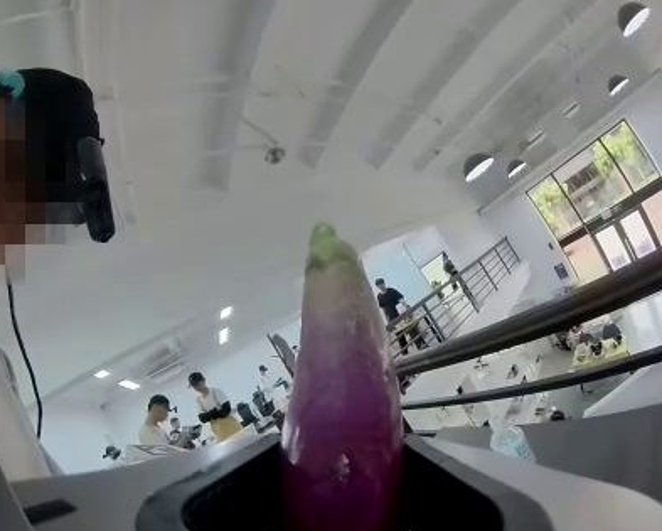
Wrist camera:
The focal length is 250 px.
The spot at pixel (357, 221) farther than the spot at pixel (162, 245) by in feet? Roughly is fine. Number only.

5

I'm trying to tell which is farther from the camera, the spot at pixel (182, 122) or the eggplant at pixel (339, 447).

spot at pixel (182, 122)

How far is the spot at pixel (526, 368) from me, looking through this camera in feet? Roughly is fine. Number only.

14

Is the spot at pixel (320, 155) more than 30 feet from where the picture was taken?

no

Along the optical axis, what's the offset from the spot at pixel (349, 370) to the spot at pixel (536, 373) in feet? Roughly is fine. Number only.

13

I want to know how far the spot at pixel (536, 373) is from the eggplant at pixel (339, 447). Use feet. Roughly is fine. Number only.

21

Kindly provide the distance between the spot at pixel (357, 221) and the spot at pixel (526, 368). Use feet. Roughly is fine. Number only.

15

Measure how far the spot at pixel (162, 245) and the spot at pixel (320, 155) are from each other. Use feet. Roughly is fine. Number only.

8

